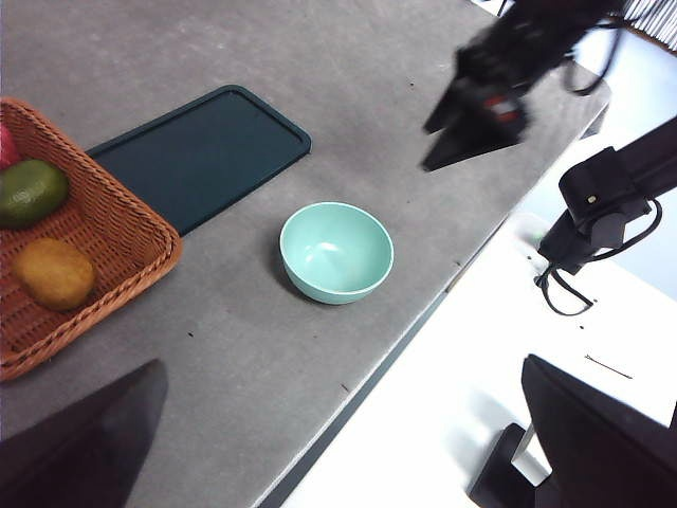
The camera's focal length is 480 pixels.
The depth of the surface at <333, 90> exceeds that of the surface at <177, 363> by 11.8 in.
Relative to the camera, the surface at <198, 457> sits at a depth of 15.9 in.
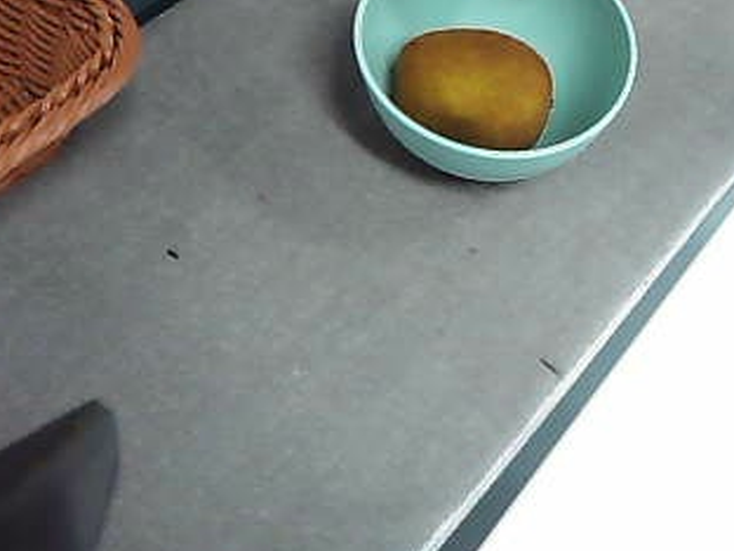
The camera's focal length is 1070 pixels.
The depth of the surface at <201, 24> exceeds that of the surface at <10, 286> by 2.7 in.
Relative to the camera, the surface at <641, 217> sits at a depth of 18.5 in.
